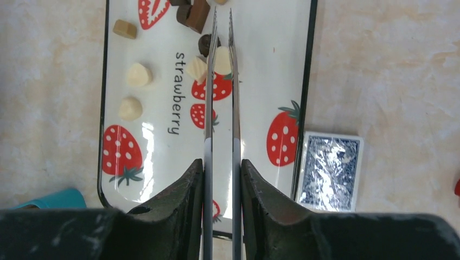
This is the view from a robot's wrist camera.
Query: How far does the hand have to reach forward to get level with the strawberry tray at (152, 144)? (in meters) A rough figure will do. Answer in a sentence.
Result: Measured along the approach axis, the fingertips are short of the strawberry tray at (152, 144) by 0.11 meters.
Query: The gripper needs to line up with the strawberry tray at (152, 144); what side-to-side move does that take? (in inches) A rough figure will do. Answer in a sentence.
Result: In the left-right direction, the strawberry tray at (152, 144) is displaced from the claw by 4 inches to the left.
